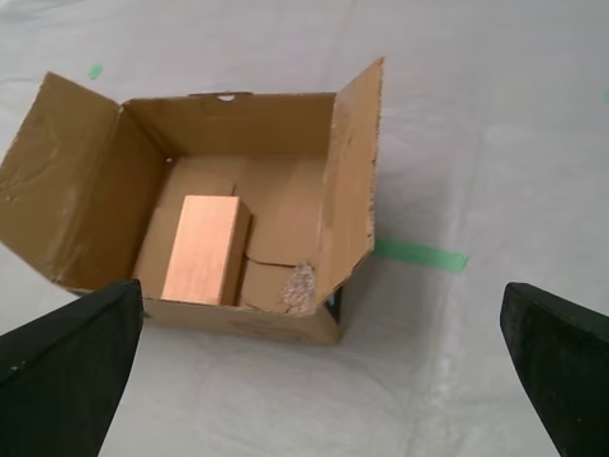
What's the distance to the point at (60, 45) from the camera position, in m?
0.733
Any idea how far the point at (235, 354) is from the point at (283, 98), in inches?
9.4
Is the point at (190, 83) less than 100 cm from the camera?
Yes.
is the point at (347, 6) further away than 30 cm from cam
Yes.
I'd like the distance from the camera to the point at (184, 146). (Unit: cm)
55.0
